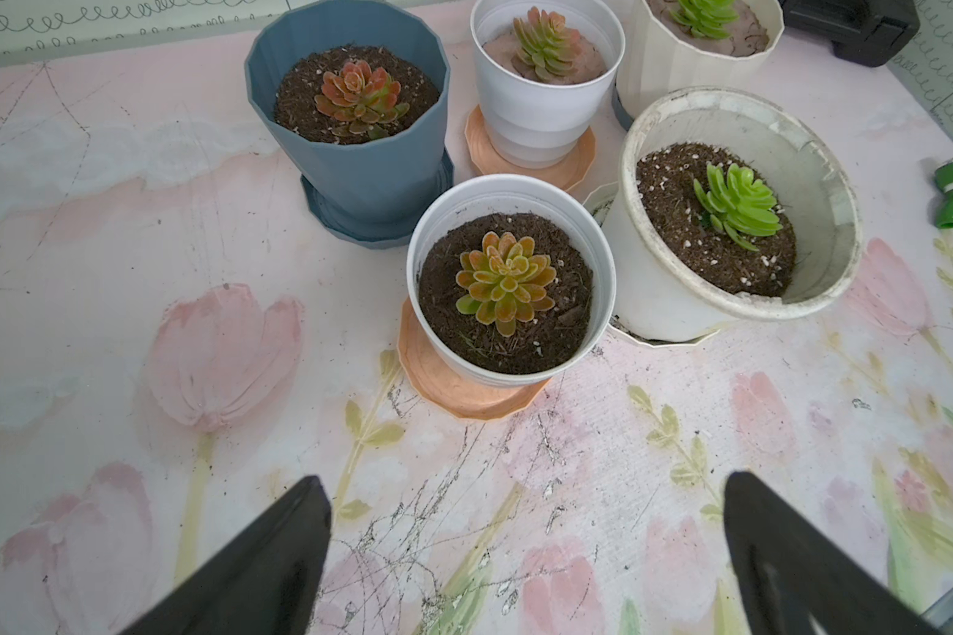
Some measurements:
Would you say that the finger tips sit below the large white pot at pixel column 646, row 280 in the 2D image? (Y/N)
Y
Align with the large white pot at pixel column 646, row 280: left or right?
right
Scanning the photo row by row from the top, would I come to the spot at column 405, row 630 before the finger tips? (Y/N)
N
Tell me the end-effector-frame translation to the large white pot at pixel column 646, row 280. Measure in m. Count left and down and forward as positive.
-0.081, 0.047, 0.182
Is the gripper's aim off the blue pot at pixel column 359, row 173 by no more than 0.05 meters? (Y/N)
N
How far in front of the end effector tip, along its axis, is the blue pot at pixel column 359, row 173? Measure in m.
0.220
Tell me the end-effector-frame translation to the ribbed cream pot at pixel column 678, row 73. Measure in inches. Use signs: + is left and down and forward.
-5.3, -2.6, 13.3
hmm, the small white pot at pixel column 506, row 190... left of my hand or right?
left
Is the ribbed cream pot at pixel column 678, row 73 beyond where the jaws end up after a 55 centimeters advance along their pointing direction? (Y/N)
N
